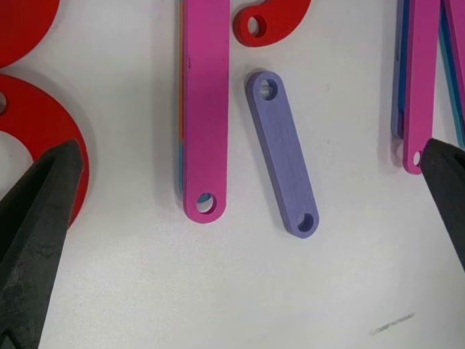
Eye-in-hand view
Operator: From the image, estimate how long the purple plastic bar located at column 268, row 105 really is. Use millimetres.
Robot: 86
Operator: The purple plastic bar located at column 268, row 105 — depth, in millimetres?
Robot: 206
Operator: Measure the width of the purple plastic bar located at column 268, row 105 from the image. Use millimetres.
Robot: 19
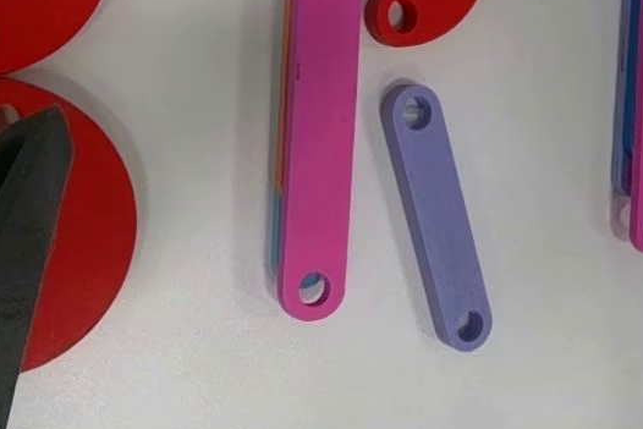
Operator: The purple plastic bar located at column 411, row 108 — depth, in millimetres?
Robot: 242
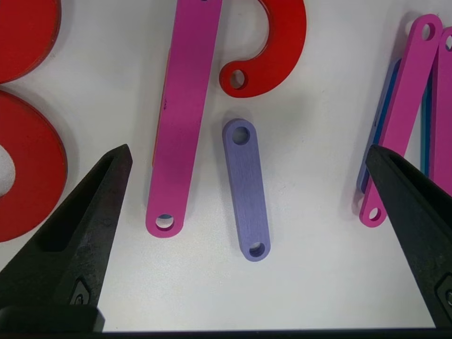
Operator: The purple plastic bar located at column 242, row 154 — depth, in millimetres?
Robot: 164
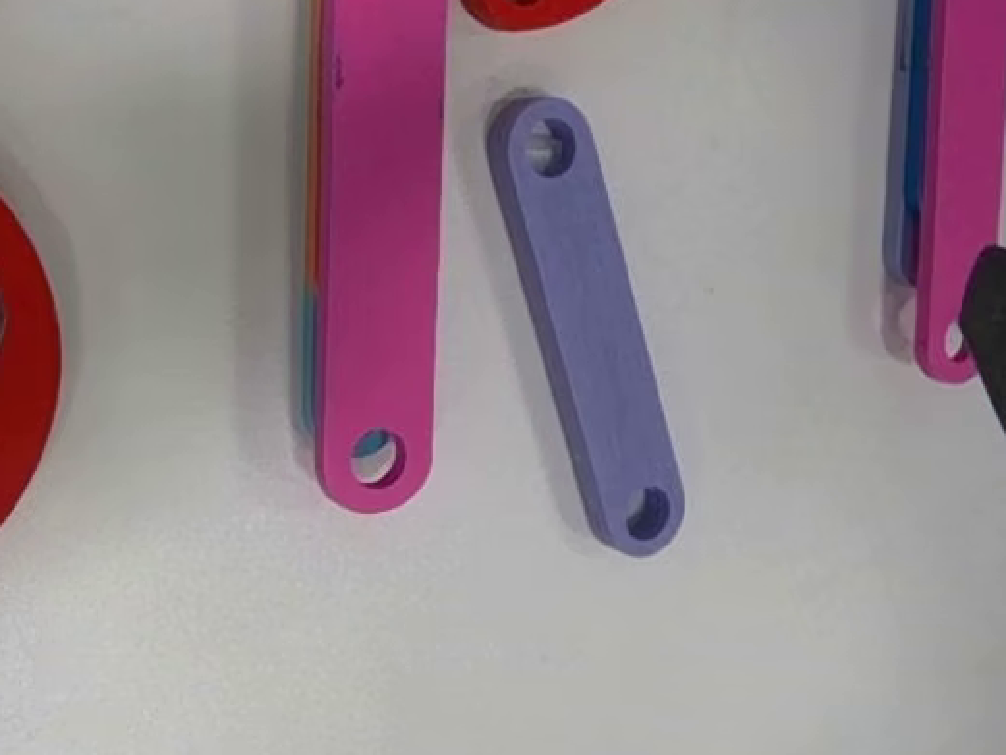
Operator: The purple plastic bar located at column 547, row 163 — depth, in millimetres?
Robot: 218
